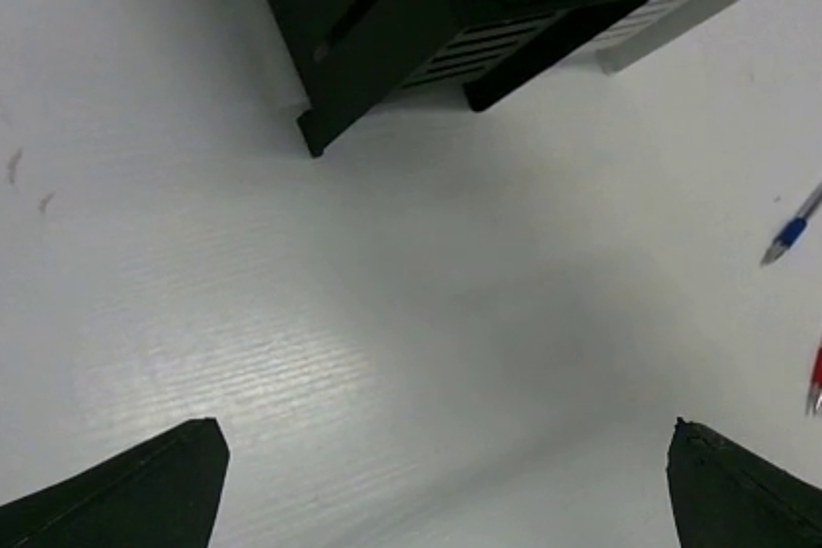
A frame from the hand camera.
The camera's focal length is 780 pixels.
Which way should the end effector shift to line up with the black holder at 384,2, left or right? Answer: Left, I think.
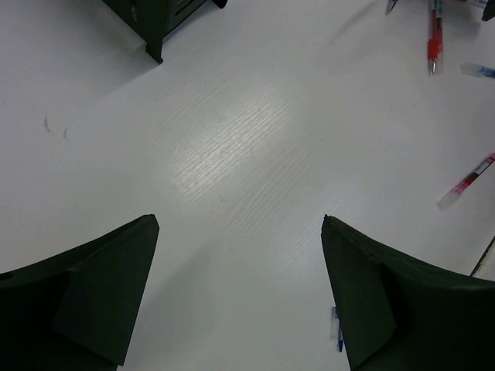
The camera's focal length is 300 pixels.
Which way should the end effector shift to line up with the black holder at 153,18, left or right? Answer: Left, I think.
